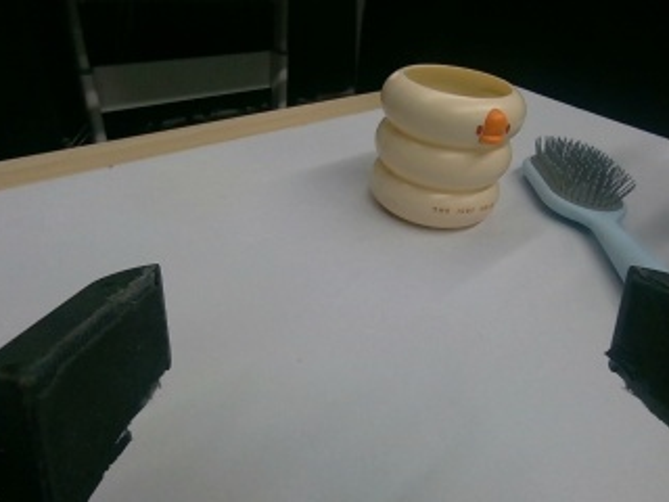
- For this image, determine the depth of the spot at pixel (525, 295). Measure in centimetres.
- 29.1 cm or so.
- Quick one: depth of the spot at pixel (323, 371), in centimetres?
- Somewhere near 22.9 cm.
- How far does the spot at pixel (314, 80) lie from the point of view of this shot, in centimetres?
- About 228.4 cm.
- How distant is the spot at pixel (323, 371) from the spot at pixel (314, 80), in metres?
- Around 2.252 m.
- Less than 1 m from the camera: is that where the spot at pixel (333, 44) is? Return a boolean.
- False
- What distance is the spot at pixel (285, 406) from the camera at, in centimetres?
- It's 21.1 cm away.
